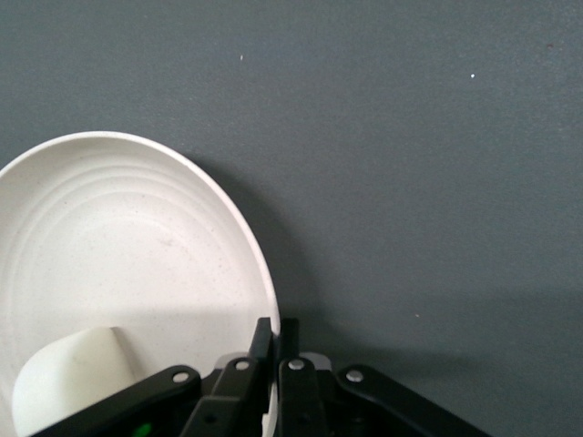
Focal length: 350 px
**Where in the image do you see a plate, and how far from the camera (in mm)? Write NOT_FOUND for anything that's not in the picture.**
column 117, row 247, 184 millimeters

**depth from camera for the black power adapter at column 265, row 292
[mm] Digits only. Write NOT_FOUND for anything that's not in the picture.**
NOT_FOUND

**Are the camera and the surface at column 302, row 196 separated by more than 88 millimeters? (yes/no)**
Yes

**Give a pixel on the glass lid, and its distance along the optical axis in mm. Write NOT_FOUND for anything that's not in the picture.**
NOT_FOUND

